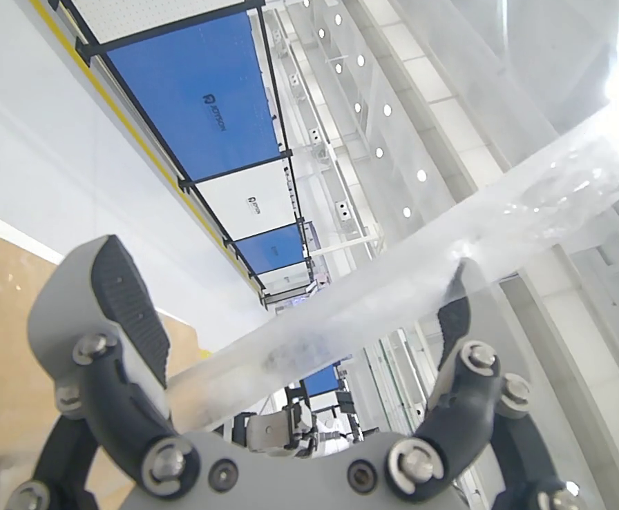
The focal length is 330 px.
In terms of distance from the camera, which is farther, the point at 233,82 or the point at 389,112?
the point at 389,112

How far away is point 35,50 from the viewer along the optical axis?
1449 millimetres

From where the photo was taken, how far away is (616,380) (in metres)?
4.566

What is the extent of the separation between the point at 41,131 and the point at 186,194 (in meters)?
2.087

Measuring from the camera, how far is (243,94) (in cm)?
260.0

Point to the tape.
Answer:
(534, 218)

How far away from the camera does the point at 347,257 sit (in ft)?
26.365

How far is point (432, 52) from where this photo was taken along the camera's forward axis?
6.778 m

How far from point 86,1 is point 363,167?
708.1 centimetres

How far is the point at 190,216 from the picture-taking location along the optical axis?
11.213 ft

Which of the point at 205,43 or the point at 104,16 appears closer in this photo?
the point at 104,16

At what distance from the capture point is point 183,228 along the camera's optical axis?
3102mm

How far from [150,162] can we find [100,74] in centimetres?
73.9

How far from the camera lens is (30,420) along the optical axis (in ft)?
0.544

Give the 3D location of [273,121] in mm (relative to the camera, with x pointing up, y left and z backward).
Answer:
(1221, 325, -2943)

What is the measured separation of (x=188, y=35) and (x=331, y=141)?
6277 mm

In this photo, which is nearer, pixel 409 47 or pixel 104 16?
pixel 104 16

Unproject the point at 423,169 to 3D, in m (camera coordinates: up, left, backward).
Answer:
(1.941, -2.584, -7.516)
